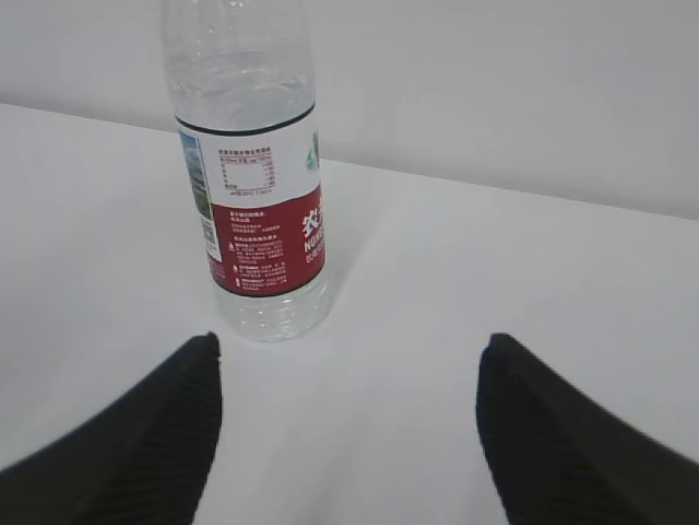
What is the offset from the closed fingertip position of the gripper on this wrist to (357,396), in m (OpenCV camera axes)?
(0.004, 0.049, 0.140)

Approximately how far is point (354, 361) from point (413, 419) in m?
0.045

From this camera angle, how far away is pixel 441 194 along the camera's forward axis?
0.415 meters

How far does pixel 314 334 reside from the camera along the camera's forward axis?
296 mm

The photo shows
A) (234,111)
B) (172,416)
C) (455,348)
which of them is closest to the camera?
(172,416)

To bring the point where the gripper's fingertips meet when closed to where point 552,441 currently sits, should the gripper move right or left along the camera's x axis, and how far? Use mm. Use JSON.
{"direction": "right", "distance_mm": 32}

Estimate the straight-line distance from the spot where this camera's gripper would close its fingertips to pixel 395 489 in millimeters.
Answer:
128

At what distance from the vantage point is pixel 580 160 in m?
0.403

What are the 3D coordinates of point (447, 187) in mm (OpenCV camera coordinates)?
(75, -44, 424)

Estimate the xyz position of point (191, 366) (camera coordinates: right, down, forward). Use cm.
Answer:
(-3.0, 2.3, 9.9)

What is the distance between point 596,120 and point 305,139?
24.7cm

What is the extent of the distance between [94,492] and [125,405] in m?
0.024

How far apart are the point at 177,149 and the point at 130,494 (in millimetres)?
451

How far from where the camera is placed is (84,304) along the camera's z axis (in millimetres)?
322

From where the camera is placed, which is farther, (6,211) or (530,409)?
(6,211)

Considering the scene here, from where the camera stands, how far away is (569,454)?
7.7 centimetres

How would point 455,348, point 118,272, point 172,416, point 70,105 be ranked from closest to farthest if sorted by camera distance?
point 172,416 → point 455,348 → point 118,272 → point 70,105

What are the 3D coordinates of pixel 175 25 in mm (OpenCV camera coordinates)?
(-68, -83, 208)

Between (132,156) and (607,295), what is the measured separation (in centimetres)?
39.6

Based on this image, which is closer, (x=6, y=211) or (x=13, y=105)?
(x=6, y=211)

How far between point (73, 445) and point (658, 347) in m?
0.287

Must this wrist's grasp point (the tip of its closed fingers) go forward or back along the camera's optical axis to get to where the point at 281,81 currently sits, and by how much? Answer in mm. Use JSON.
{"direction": "forward", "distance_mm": 97}

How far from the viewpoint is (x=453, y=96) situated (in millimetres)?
410

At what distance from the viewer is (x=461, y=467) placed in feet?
0.750

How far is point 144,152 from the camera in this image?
1.589 ft

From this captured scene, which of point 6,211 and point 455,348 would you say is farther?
point 6,211

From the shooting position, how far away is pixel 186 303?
32.0 cm
